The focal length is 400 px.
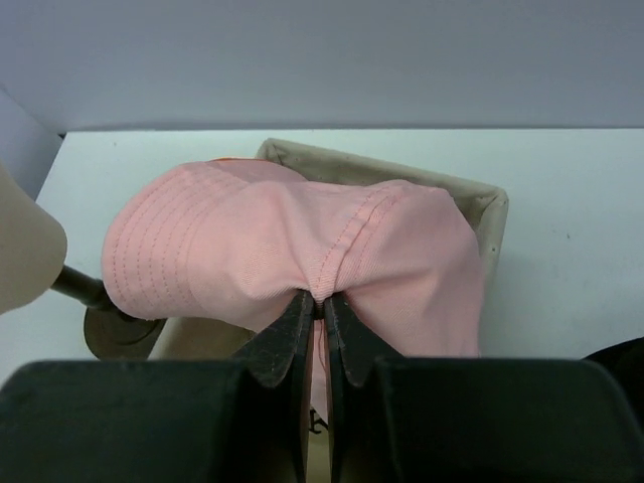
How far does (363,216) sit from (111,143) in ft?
2.318

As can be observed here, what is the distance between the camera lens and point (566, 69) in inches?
19.00

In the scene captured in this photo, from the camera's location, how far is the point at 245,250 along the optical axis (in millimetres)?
158

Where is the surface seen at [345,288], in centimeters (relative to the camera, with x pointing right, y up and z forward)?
(0.9, -1.7, 13.7)

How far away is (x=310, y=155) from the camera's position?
16.11 inches

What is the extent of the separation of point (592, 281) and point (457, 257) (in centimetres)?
42.2

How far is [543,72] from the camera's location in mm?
491

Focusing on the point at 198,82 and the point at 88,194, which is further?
the point at 88,194

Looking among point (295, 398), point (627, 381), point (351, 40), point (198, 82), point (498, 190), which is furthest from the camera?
point (198, 82)

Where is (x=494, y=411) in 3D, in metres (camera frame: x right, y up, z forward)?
(0.014, -0.013, 0.031)

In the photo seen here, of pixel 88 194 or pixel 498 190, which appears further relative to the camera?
pixel 88 194

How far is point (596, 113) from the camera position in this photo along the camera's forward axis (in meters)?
0.537

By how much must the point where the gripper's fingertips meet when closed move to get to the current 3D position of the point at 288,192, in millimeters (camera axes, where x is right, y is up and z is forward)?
(-11, 39, 20)

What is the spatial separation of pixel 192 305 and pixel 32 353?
21.32 inches

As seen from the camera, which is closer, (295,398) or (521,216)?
(295,398)

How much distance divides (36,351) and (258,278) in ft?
1.919

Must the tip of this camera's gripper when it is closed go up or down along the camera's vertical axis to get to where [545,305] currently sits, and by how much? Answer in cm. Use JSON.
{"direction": "down", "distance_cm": 6.0}

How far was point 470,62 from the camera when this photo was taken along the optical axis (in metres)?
0.494

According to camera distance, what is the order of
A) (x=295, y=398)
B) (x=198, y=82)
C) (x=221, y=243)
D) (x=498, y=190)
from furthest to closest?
(x=198, y=82)
(x=498, y=190)
(x=221, y=243)
(x=295, y=398)

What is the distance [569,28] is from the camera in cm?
43.4

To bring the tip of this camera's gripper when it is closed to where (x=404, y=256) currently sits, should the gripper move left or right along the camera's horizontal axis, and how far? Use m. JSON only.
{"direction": "right", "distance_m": 0.034}

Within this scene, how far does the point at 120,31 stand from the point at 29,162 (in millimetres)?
360

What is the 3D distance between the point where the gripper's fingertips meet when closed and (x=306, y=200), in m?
0.039

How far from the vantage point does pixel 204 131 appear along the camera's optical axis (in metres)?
0.683

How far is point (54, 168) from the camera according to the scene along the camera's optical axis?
708mm

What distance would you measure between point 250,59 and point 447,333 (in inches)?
19.55

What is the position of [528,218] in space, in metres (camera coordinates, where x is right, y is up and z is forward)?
(0.276, 0.028, 0.521)
